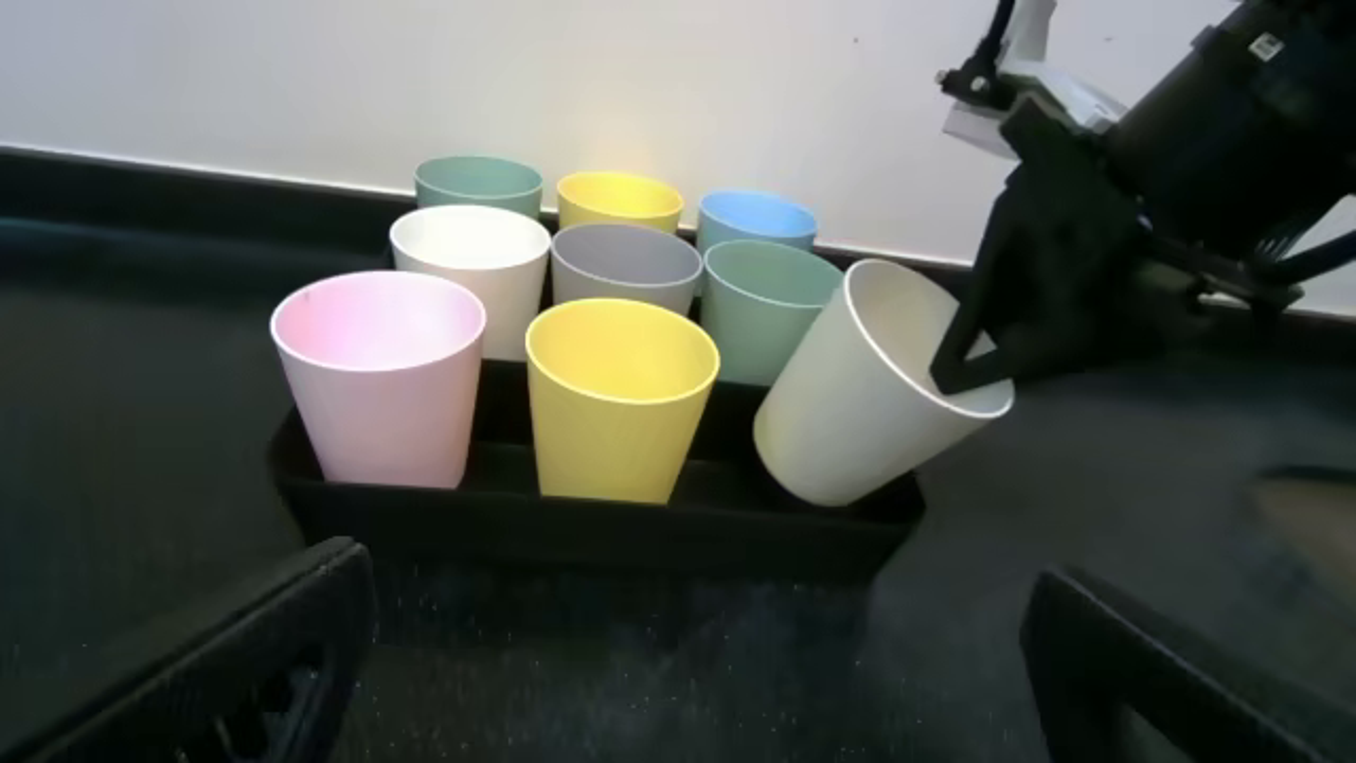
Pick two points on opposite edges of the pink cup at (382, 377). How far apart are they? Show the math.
Physical size ≈ 6.8 cm
Endpoints: (284, 371), (478, 383)
Size in pixels = √((478 − 284)² + (383 − 371)²) = 194 px
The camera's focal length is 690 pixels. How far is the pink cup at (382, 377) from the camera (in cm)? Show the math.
Distance = focal length × physical size ÷ size in pixels = 690 × 6.8 ÷ 194 = 24.2 cm
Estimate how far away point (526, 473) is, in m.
0.326
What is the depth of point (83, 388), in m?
0.335
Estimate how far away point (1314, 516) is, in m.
0.405
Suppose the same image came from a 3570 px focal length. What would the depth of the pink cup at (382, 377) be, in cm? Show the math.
Distance = focal length × physical size ÷ size in pixels = 3570 × 6.8 ÷ 194 = 125.1 cm
